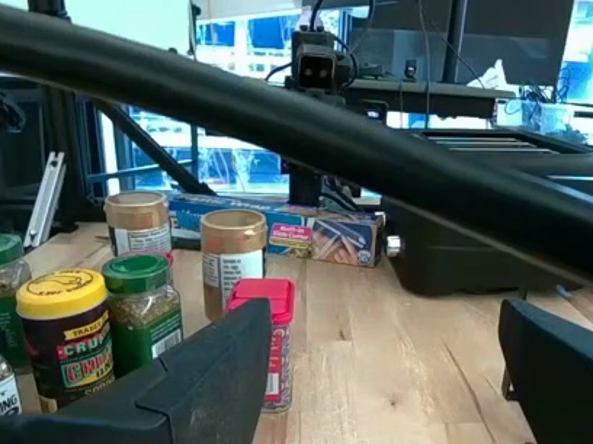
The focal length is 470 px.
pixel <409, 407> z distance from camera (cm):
35.4
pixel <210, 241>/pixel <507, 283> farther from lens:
pixel <507, 283>
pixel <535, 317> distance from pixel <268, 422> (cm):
29.1
